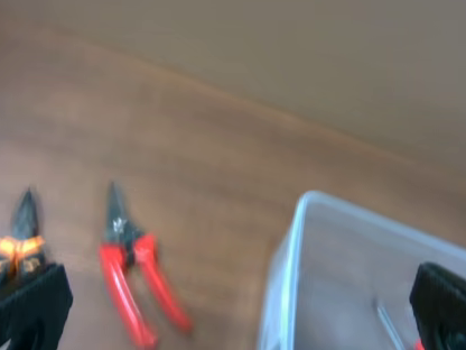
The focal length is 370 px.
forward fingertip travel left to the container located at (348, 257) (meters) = 0.218
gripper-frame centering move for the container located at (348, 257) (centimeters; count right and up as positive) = (10.8, -19.1)
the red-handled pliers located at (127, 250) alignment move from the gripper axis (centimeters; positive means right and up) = (-10.7, -15.6)
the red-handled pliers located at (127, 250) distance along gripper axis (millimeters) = 188
